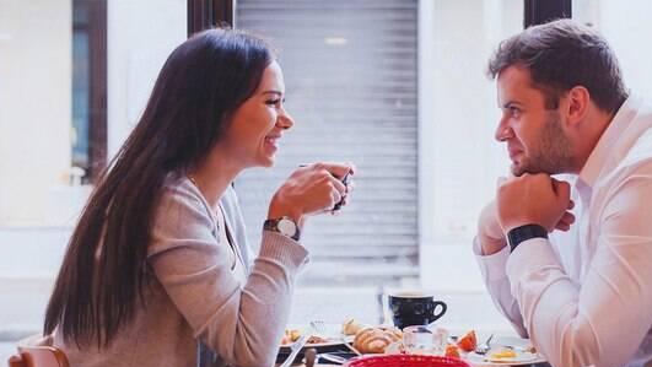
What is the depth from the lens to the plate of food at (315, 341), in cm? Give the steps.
Edge pixels: (279, 347), (345, 341)
True size across the view ≈ 14.2 cm
Size in pixels = √((345 − 279)² + (347 − 341)²) = 66 px
Focal length ≈ 870 px
Depth = focal length × true size ÷ size in pixels = 870 × 14.2 ÷ 66 = 187.2 cm
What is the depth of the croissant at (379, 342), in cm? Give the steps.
Edge pixels: (352, 339), (401, 339)
True size across the view ≈ 10.0 cm
Size in pixels = 401 − 352 = 49 px
Depth = focal length × true size ÷ size in pixels = 870 × 10.0 ÷ 49 = 177.6 cm
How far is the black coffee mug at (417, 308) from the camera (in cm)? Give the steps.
Edge pixels: (390, 312), (446, 303)
True size across the view ≈ 12.5 cm
Size in pixels = √((446 − 390)² + (312 − 303)²) = 57 px
Depth = focal length × true size ÷ size in pixels = 870 × 12.5 ÷ 57 = 190.8 cm
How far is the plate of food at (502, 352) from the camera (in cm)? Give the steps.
Edge pixels: (464, 357), (543, 357)
True size across the view ≈ 15.6 cm
Size in pixels = 543 − 464 = 79 px
Depth = focal length × true size ÷ size in pixels = 870 × 15.6 ÷ 79 = 171.8 cm
